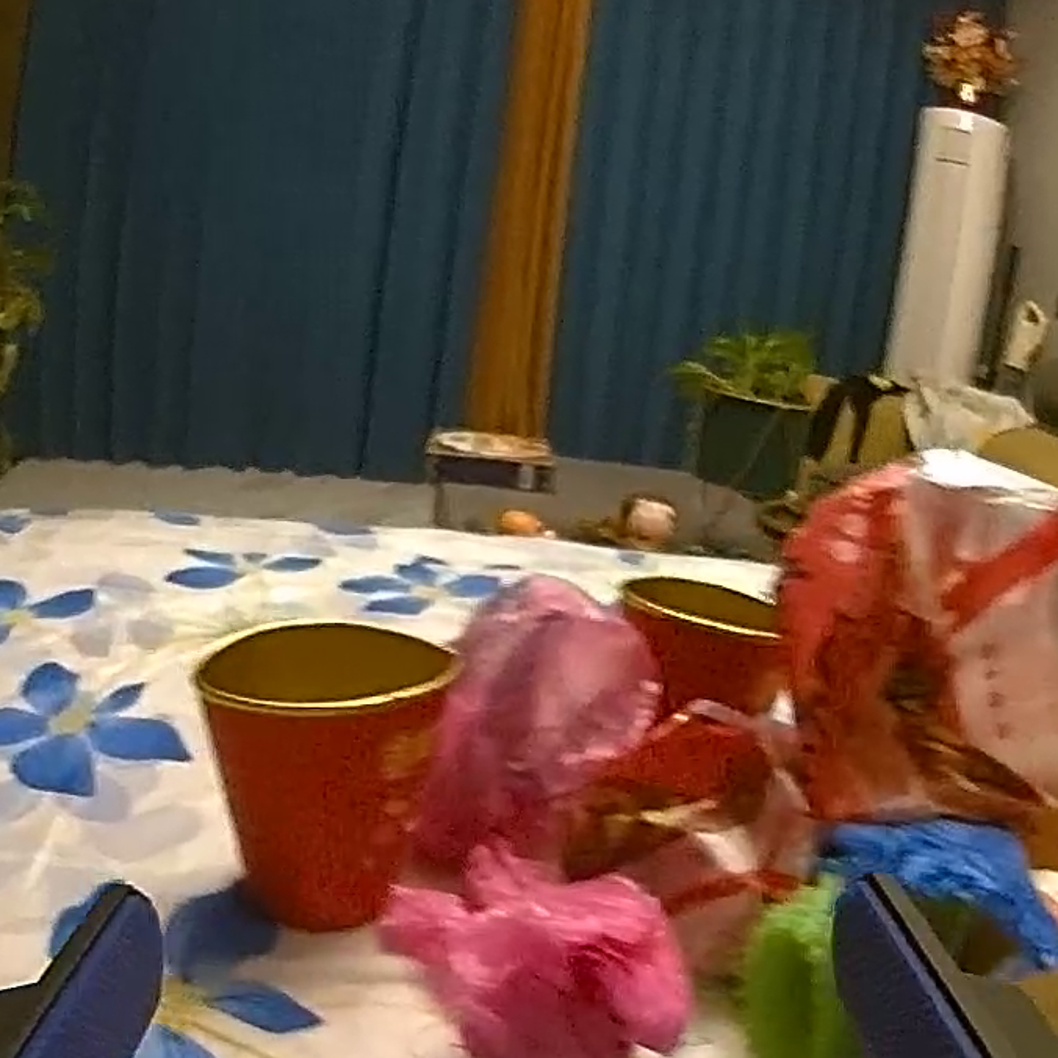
Which horizontal direction must the tall red-and-white bag at (919, 650) itself travel to be centred in the picture? -> left
Taking the red paper cup as the fixed target, in which direction, right or left, must the tall red-and-white bag at (919, 650) travel within the frame? -> left
Would a person carrying the red paper cup over to the crumpled pink bag at (551, 978) have to move it toward the right or the left side of the photo? -> right
To get to the green wad, must the crumpled pink bag at (551, 978) move right or left in the picture? -> right
Would the red paper cup be too wide for fingers opened to 40 millimeters? -> Yep.
